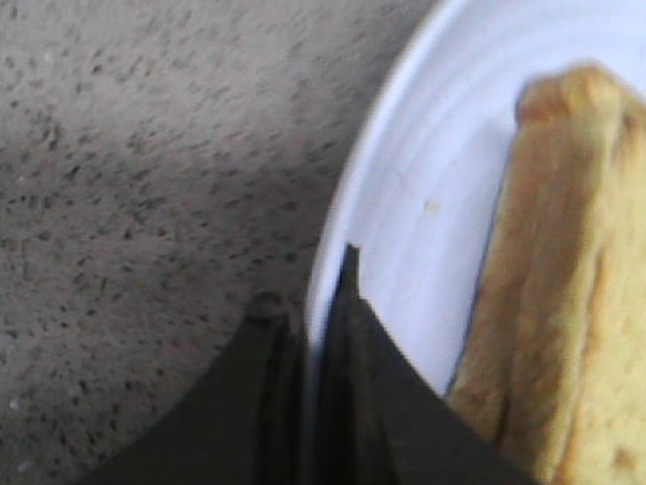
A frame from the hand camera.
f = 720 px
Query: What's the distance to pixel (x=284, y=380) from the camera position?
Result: 107 mm
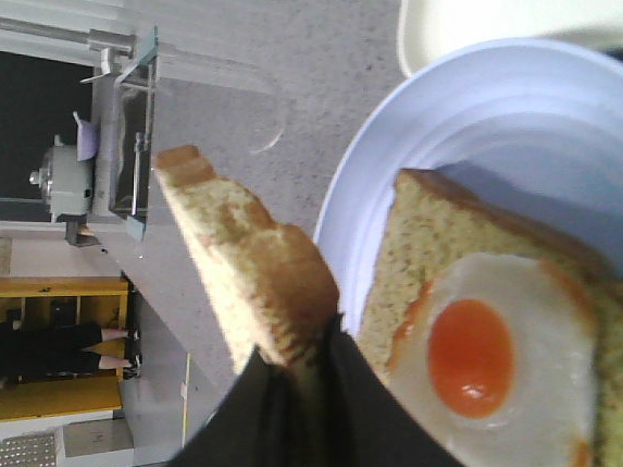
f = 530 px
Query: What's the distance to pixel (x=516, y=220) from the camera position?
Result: 192 mm
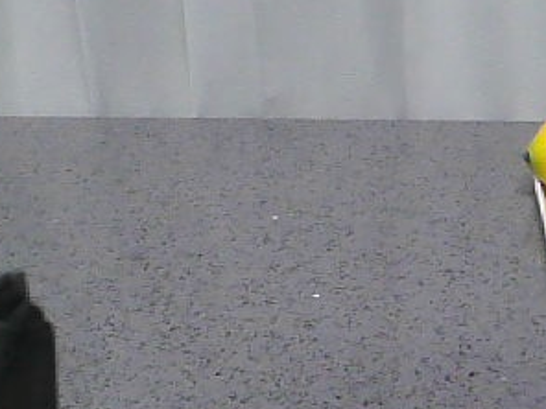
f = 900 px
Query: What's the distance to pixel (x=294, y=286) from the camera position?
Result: 545 mm
